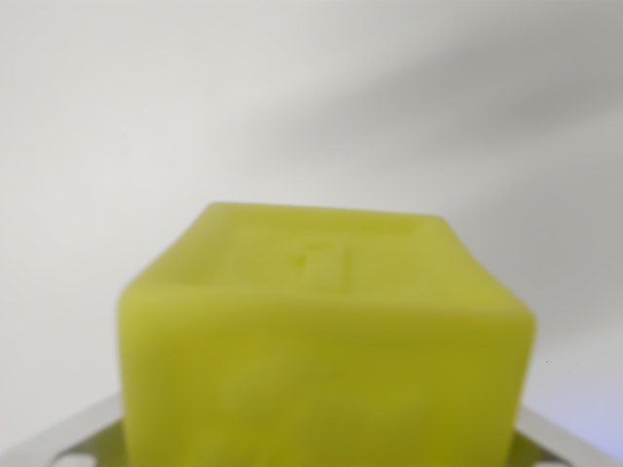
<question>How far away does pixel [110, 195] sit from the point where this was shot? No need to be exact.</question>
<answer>about 37 cm</answer>
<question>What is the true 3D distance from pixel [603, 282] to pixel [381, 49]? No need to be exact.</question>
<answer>about 25 cm</answer>
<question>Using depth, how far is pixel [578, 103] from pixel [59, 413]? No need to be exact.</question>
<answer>about 48 cm</answer>
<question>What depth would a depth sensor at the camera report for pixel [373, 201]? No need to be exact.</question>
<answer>about 37 cm</answer>
